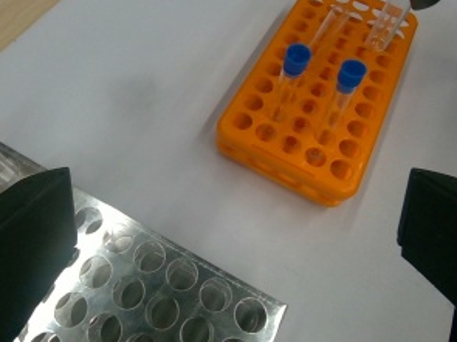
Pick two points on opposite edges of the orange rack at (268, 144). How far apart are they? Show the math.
Real span ≈ 12.3 cm
Opposite edges: (258, 60), (384, 117)
Span in pixels = √((384 − 258)² + (117 − 60)²) = 138 px
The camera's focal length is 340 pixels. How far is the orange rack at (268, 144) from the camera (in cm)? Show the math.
Depth = focal length × real span / span in pixels = 340 × 12.3 / 138 = 30.3 cm
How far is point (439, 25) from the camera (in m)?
0.42
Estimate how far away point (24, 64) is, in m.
0.36
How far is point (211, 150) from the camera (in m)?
0.33
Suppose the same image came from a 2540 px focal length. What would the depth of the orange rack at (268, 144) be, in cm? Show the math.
Depth = focal length × real span / span in pixels = 2540 × 12.3 / 138 = 226.4 cm
